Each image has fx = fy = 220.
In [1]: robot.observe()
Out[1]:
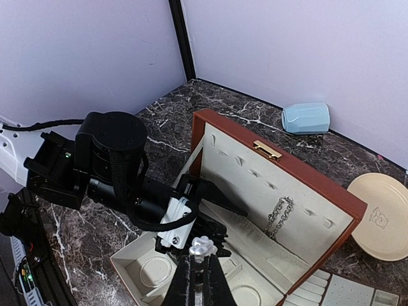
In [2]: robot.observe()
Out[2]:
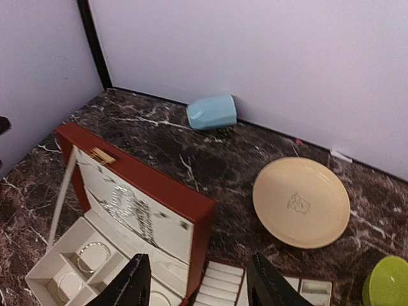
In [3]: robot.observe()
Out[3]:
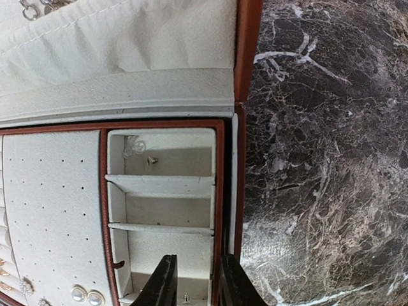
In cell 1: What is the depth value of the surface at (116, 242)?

Maybe 401 millimetres.

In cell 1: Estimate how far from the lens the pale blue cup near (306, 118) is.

473 millimetres or so.

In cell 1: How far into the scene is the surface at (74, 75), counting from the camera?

Close to 551 millimetres.

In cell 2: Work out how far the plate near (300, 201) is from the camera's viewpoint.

388 millimetres or so.

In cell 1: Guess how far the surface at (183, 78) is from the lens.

I'd say 864 millimetres.

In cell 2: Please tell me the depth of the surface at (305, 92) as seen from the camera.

Approximately 443 millimetres.

